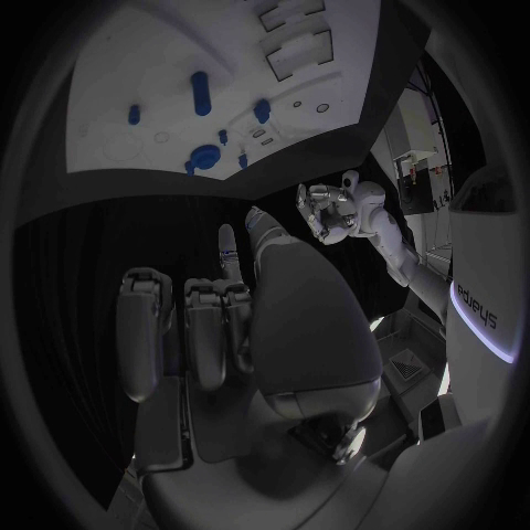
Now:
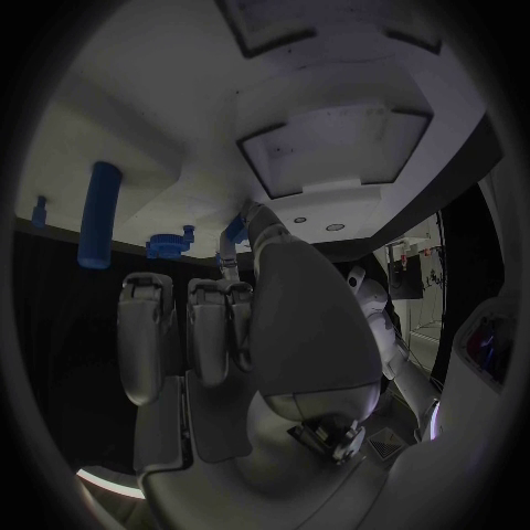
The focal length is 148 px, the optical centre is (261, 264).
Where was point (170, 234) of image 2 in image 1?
[207, 144]
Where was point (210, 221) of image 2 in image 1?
[238, 122]
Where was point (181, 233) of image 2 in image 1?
[216, 141]
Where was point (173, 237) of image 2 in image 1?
[210, 147]
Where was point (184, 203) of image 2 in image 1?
[225, 106]
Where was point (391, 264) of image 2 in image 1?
[401, 180]
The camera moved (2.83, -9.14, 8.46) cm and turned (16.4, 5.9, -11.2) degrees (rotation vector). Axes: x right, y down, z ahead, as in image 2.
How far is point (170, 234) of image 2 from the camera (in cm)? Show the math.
Same point in image 1: (207, 144)
Lens distortion: too large to triangulate
Depth ≈ 17.8 cm
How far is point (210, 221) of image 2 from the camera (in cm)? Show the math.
Same point in image 1: (238, 122)
Lens distortion: too large to triangulate
Depth ≈ 15.5 cm
